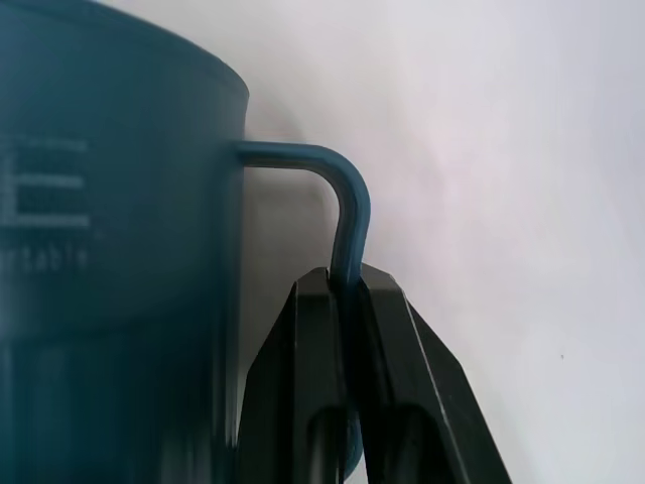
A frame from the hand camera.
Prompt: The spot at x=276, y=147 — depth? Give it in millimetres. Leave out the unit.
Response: 77

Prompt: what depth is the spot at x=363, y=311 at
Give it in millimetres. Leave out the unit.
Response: 71

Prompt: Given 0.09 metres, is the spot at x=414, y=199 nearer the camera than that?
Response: no

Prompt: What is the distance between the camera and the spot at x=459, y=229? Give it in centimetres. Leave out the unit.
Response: 11.7

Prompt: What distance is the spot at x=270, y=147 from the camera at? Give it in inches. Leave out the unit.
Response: 3.0

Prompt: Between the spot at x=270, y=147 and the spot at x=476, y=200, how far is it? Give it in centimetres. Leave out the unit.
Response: 6.8

